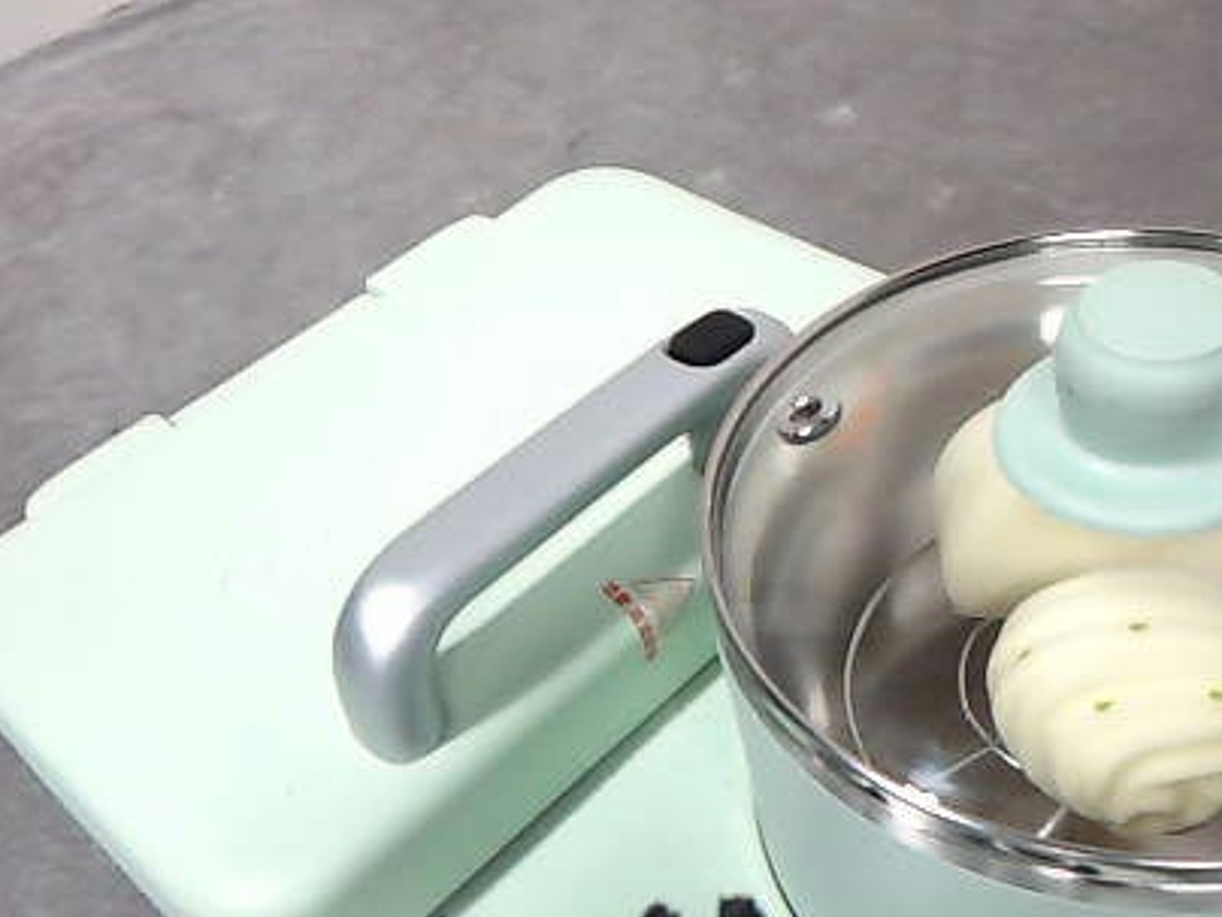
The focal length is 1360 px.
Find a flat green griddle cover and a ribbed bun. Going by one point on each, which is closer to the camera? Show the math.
Flat green griddle cover: at (219, 658), depth ≈ 32.4 cm
Ribbed bun: at (1144, 697), depth ≈ 24.8 cm
Comparison: 24.8 < 32.4
Closer to the camera: ribbed bun
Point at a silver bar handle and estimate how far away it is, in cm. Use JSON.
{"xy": [503, 525], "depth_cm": 29.0}
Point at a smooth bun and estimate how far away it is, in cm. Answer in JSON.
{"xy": [1011, 531], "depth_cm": 28.4}
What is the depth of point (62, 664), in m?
0.331
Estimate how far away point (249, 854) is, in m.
0.289
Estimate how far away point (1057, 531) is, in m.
0.274
